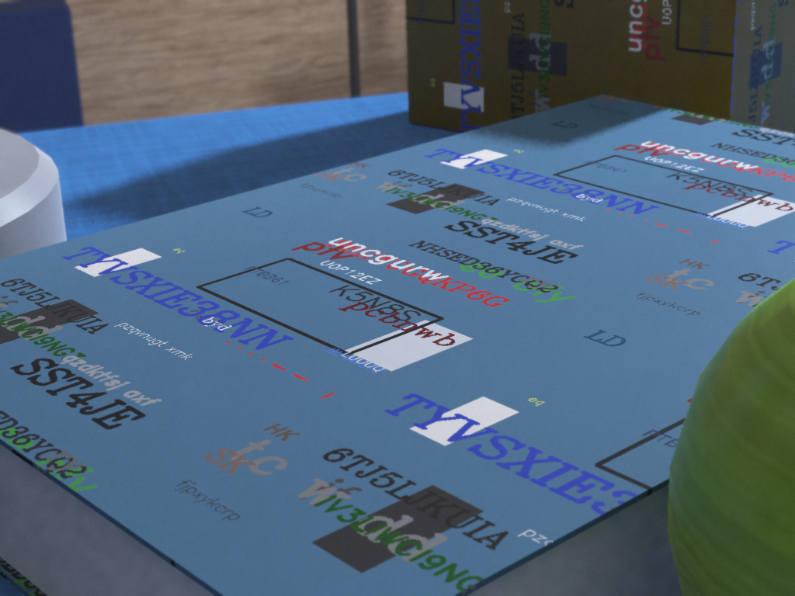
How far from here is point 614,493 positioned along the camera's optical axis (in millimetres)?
199

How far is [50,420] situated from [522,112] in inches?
10.74

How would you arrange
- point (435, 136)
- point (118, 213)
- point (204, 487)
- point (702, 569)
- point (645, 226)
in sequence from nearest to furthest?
point (702, 569) → point (204, 487) → point (645, 226) → point (118, 213) → point (435, 136)

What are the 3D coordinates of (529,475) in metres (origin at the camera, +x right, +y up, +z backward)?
(0.019, -0.026, -0.205)

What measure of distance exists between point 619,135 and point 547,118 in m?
0.026

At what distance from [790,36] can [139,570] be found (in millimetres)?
316

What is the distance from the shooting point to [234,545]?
0.189 m

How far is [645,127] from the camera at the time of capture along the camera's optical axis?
1.244 feet

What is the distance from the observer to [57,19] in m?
2.566

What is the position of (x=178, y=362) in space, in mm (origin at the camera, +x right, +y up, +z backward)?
(-38, -11, -246)

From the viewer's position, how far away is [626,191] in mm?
328

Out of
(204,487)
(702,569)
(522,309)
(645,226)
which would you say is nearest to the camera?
(702,569)

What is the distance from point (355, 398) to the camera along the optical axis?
23.0cm

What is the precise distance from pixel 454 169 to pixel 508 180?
16 mm

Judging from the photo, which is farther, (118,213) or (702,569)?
(118,213)

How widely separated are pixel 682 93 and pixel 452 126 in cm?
8.9

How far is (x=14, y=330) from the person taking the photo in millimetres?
261

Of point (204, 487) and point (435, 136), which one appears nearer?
point (204, 487)

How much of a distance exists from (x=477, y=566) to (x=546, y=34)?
0.976 feet

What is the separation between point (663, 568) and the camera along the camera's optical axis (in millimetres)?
211

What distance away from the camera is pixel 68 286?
28.2 cm

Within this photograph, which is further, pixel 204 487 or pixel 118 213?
pixel 118 213

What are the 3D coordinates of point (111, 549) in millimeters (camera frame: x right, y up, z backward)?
(-41, -36, -205)
